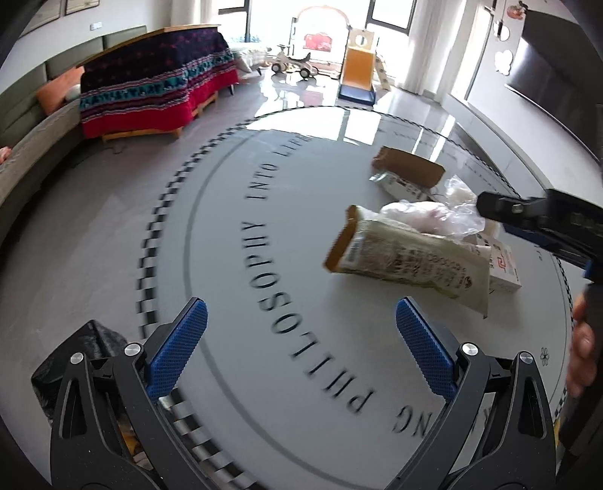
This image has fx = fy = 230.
What's the depth of the spot at (428,64) in this frame? Answer in a sentence.

Seen from the camera, the spot at (428,64) lies at a depth of 2.201 metres.

The spot at (386,338) and the spot at (194,356): which is further from the camera? Answer in a sentence.

Of the spot at (386,338) and the spot at (194,356), the one farther from the camera is the spot at (386,338).

Which is farther away in this picture, the spot at (158,268) or the spot at (403,175)? Answer in a sentence.

Depth comparison of the spot at (158,268) and the spot at (403,175): the farther is the spot at (403,175).

The spot at (447,269) or the spot at (352,199): which one is nearer the camera? Answer in a sentence.

Of the spot at (447,269) and the spot at (352,199), the lower depth value goes to the spot at (447,269).

Find the real distance, not the image one, between the spot at (386,338) and the spot at (428,64). Answer in a sentence.

Measured in 3D, the distance from the spot at (386,338) to the spot at (428,64) is 3.697 metres.

